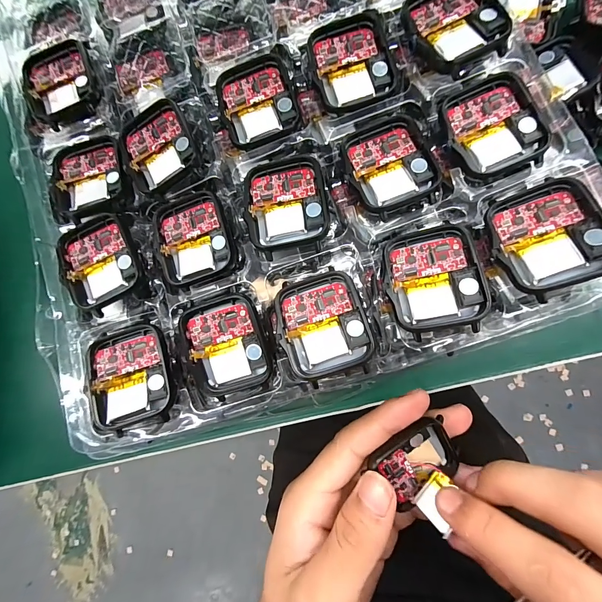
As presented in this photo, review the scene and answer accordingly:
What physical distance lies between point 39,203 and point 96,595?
1.174 meters

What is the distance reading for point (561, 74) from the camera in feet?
0.574

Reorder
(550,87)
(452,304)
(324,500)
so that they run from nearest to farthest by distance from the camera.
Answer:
(452,304)
(324,500)
(550,87)

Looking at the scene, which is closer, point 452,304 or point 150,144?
point 452,304

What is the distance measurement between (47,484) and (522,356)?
124.5cm

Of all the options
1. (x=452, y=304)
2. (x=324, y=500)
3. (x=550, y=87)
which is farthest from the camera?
(x=550, y=87)

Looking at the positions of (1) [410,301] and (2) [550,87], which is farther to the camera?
(2) [550,87]

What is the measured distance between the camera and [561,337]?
17.9 cm

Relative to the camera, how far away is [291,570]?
144 mm

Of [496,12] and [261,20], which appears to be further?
[261,20]

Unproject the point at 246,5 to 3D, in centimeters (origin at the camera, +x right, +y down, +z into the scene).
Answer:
(-3.0, -16.0, 17.3)

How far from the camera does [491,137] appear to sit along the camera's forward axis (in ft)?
0.475

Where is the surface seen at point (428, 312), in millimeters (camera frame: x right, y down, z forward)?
(54, 5, 134)

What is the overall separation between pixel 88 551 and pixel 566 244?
125.8 centimetres

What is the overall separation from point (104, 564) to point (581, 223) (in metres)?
1.250

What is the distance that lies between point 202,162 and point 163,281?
6.3cm

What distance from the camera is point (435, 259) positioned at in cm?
13.7

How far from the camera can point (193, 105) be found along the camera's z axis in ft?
0.570

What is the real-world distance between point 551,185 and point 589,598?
149mm

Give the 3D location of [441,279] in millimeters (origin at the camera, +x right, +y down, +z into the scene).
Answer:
(60, -9, 137)

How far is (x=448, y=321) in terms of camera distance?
0.132 m

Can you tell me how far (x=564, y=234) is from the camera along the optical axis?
0.129 meters

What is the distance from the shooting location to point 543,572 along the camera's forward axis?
0.109m
